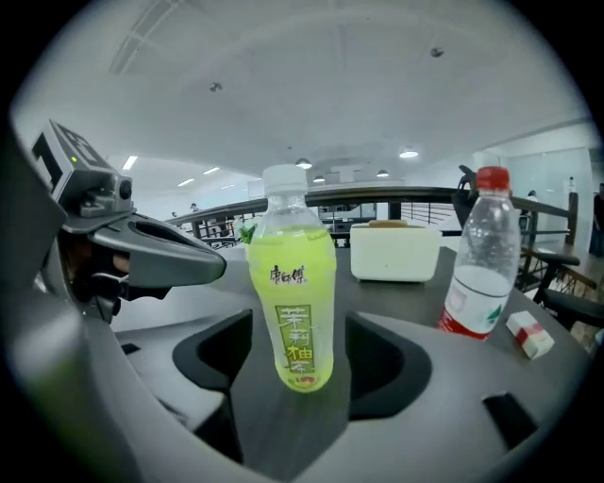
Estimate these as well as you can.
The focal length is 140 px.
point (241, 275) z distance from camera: 15.5 inches.
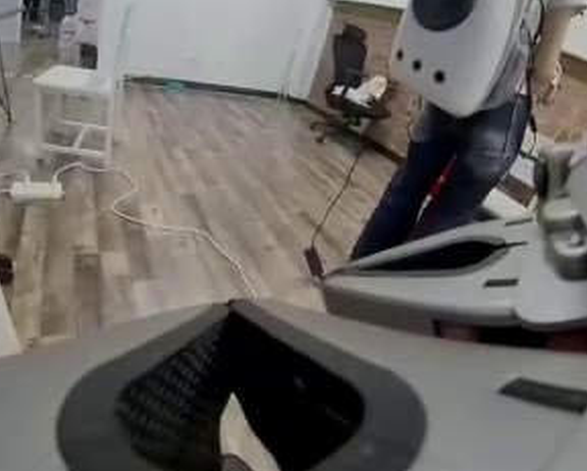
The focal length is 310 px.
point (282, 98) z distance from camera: 143.5 inches.
